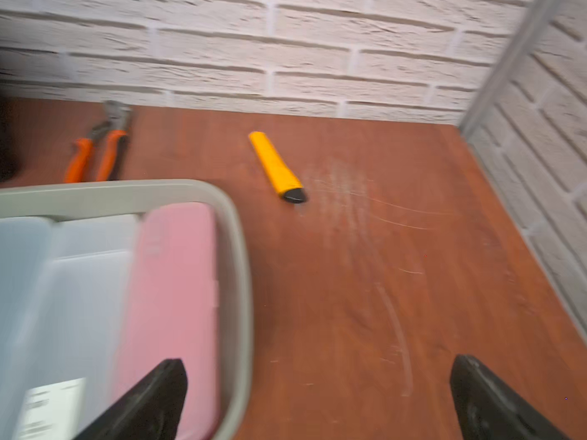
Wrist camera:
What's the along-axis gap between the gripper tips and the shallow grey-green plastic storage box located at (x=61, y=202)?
207 mm.

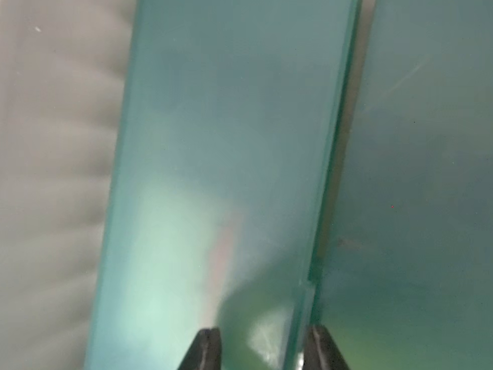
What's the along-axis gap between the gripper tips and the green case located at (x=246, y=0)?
43 mm.

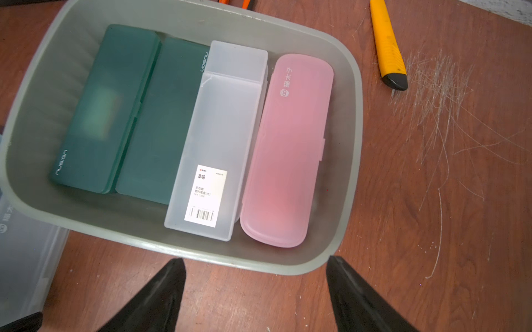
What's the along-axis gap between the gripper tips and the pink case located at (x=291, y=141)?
145 mm.

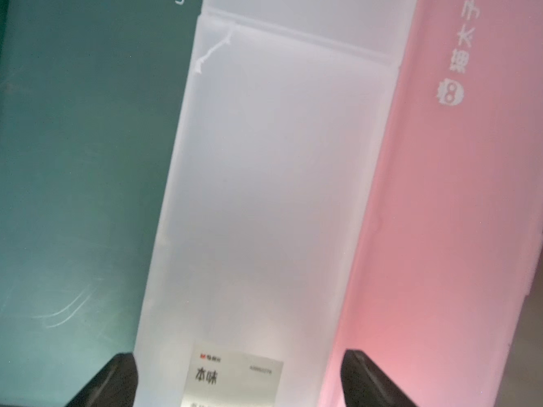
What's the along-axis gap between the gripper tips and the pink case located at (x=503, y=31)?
67 mm.

